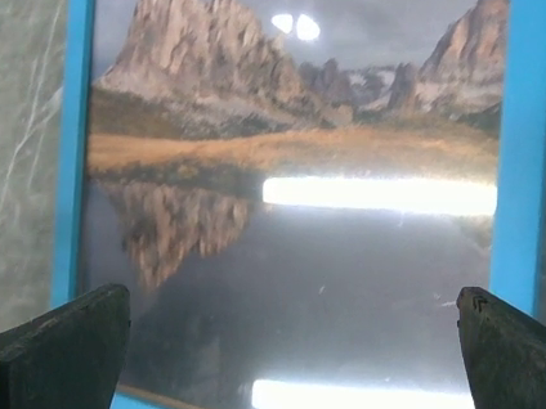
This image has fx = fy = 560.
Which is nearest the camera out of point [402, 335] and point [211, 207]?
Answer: point [402, 335]
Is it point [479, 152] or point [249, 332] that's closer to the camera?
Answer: point [479, 152]
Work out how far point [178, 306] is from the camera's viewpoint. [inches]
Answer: 15.1
